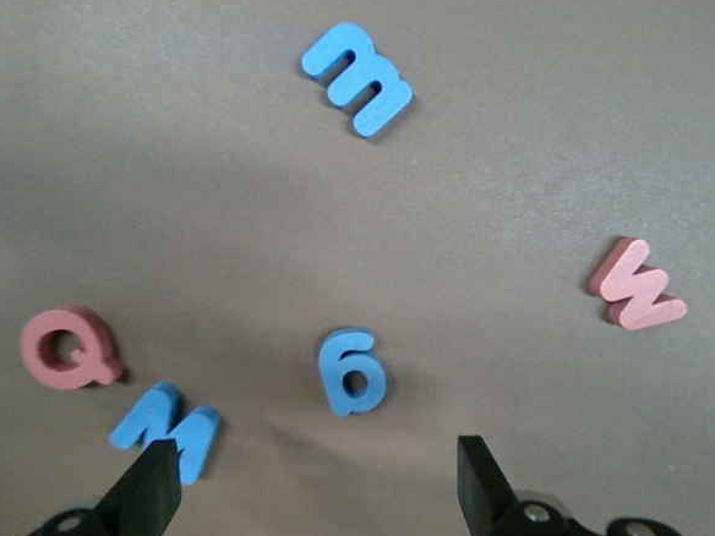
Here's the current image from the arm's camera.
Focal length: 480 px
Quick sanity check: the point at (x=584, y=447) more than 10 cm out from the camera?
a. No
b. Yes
b
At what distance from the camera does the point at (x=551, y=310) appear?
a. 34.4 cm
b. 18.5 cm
b
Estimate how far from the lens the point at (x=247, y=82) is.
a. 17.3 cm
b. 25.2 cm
a
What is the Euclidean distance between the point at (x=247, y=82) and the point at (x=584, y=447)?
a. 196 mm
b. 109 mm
a
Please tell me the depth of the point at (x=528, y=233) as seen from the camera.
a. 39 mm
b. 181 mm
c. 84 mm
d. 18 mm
b
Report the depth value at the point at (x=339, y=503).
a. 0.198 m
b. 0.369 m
a
